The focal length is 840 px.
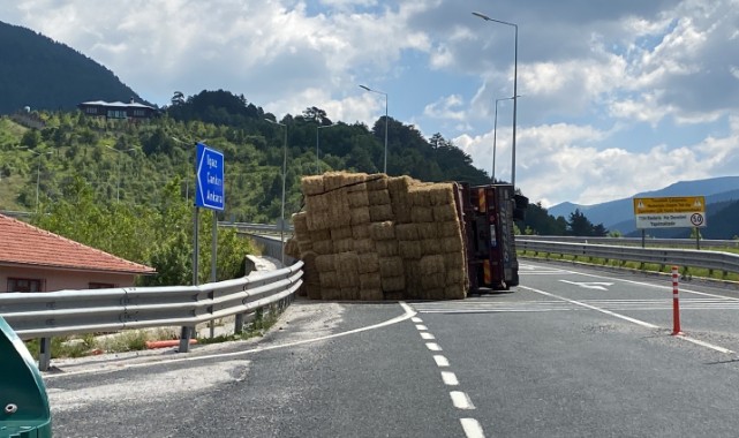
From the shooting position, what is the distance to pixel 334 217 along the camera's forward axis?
68.4 feet

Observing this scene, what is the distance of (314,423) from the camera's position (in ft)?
21.1

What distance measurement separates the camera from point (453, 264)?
20.7 metres

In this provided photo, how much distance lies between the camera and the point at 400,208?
21.1m

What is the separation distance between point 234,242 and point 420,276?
41306mm

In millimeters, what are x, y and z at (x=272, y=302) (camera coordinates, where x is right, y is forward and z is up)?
(-1808, 15680, -1561)

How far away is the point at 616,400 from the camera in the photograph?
742 cm

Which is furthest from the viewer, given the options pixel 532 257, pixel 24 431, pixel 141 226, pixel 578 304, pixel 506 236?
pixel 141 226

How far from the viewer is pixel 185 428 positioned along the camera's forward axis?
6277 millimetres

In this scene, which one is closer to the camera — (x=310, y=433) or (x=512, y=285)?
(x=310, y=433)

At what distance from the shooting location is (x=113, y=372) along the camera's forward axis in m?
9.20

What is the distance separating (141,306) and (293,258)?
1207 cm

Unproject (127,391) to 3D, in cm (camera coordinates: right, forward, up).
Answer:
(-228, 791, -162)

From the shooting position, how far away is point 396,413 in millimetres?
6863

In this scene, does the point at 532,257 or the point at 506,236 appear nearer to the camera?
the point at 506,236

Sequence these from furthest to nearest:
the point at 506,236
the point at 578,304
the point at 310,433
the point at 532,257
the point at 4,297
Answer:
1. the point at 532,257
2. the point at 506,236
3. the point at 578,304
4. the point at 4,297
5. the point at 310,433

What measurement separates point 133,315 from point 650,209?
1434 inches

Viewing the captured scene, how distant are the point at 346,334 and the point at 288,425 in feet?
22.1

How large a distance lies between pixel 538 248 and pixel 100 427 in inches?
1549

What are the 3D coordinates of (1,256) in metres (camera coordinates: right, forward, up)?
(-13.23, 30.20, -1.35)

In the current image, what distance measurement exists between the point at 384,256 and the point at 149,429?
1462 centimetres

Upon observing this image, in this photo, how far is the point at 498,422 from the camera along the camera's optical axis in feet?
21.2
